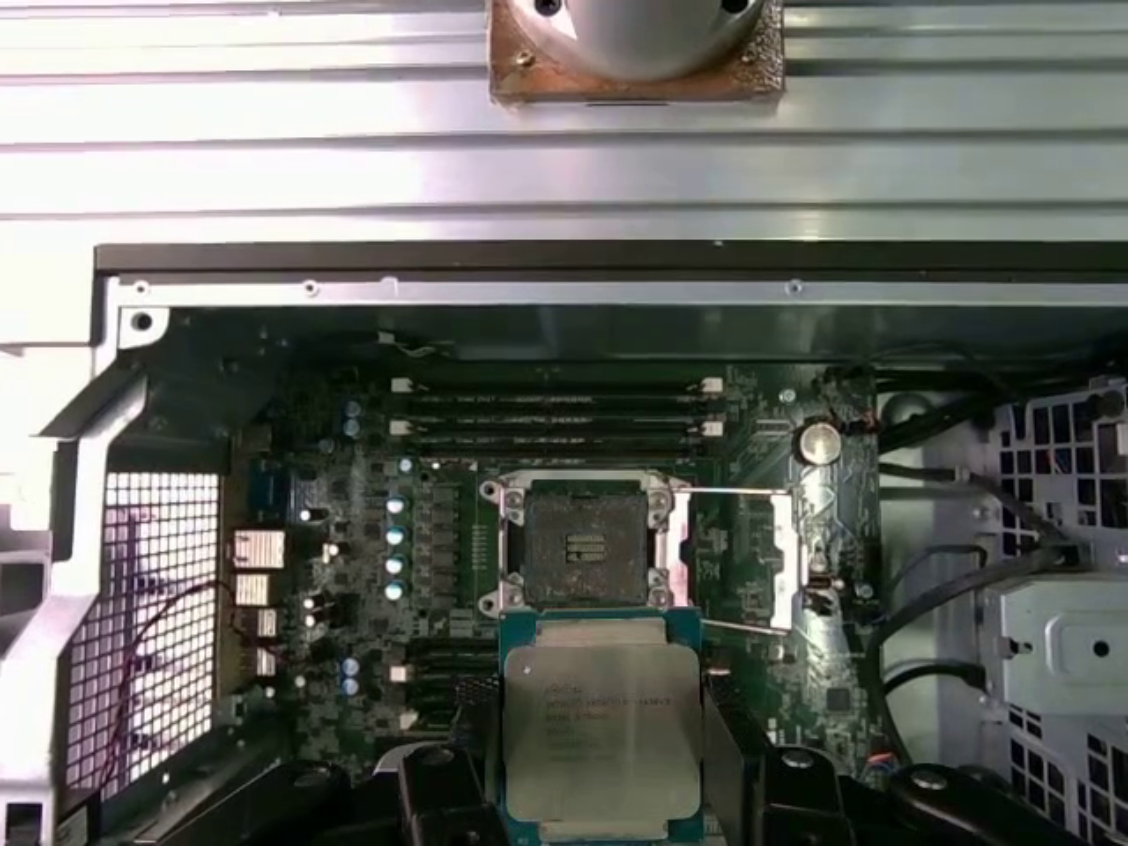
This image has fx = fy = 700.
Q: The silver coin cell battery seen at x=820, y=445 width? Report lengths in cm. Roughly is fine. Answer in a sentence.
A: My estimate is 2cm.
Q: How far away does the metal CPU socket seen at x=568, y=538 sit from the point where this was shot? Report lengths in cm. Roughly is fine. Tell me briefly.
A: 34cm from the camera.
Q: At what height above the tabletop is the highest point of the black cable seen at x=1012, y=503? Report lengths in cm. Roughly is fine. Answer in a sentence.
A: Its top is 5cm up.
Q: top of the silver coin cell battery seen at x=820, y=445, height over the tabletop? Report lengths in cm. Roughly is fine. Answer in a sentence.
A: It reaches 2cm.
